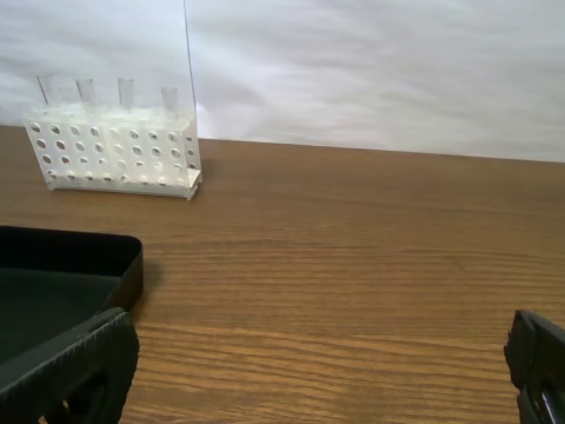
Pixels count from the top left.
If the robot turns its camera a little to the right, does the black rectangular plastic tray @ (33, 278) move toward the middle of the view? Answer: No
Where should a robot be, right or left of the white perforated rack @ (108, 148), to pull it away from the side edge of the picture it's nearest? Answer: Right
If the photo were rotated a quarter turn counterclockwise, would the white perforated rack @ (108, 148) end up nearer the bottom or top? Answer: Bottom
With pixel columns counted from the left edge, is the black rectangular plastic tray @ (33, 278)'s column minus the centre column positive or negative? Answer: Negative
